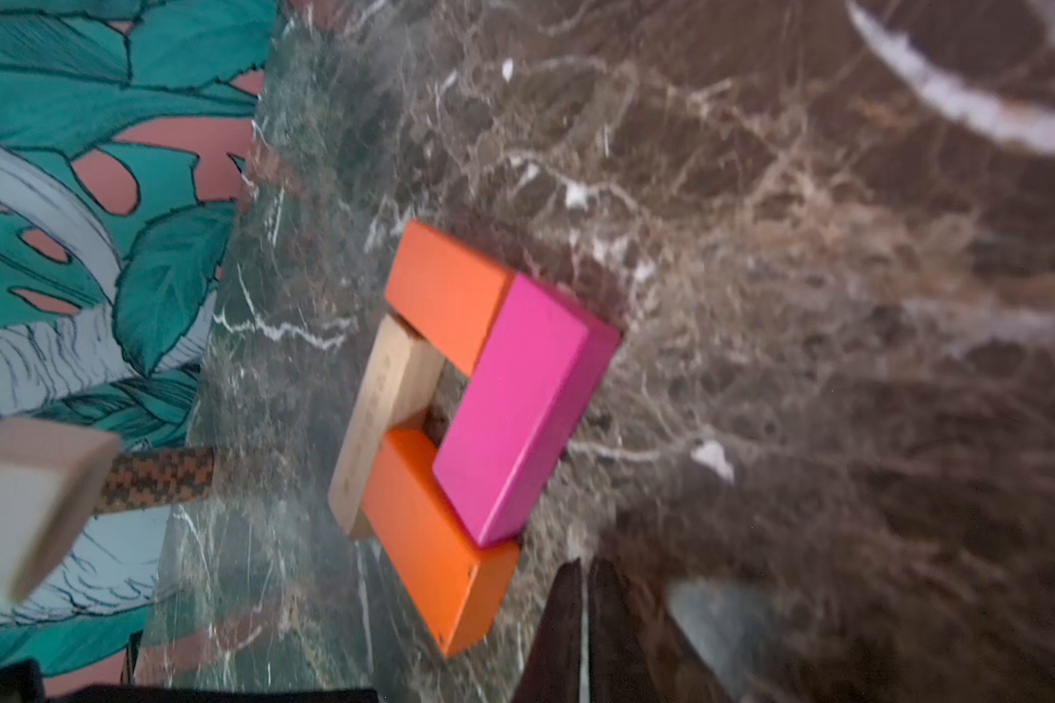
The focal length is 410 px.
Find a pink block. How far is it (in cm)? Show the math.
Location: (546, 354)
Edge pixels: (464, 525), (570, 302)
Apparent size = √((570 − 464)² + (525 − 302)²) = 247 px
True size ≈ 6.2 cm
Depth = focal length × true size / apparent size = 410 × 6.2 / 247 = 10.3 cm
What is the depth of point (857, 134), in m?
0.077
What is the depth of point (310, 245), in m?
0.243
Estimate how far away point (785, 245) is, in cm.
8.2
